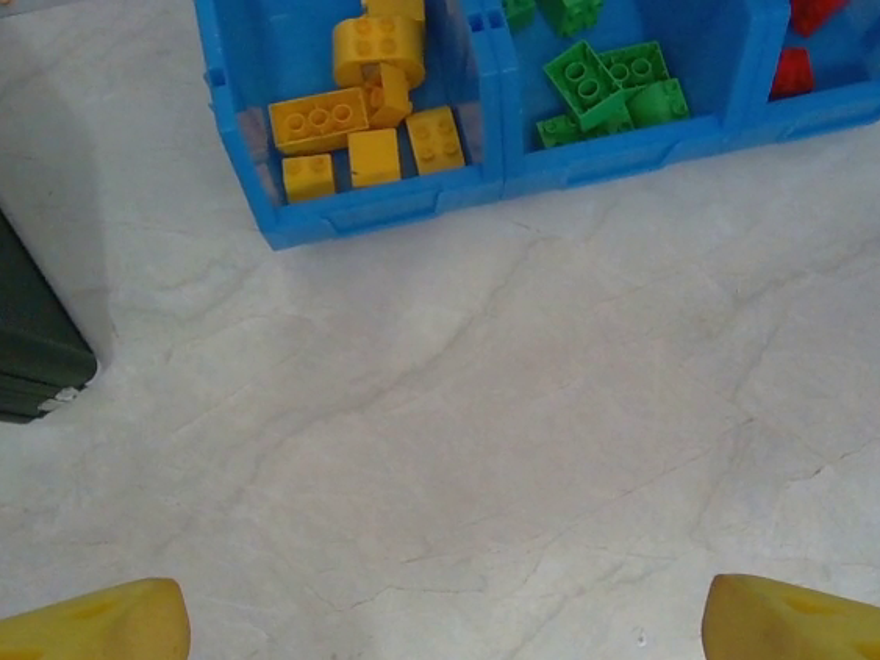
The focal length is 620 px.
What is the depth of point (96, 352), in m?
0.416
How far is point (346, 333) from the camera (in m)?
0.418
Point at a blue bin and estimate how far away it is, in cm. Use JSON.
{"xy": [879, 55], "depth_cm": 43.1}
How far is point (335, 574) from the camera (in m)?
0.393
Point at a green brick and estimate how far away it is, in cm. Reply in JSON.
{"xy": [588, 86], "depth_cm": 39.7}
